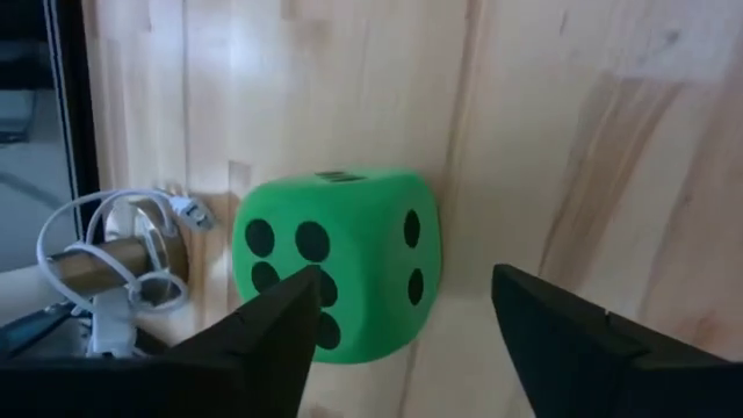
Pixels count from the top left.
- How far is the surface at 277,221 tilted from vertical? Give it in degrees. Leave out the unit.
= 87
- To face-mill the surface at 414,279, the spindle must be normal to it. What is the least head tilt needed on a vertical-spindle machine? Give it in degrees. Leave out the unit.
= 88
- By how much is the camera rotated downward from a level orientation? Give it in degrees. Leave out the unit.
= 58
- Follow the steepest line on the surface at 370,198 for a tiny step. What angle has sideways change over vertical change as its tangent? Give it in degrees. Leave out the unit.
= 15
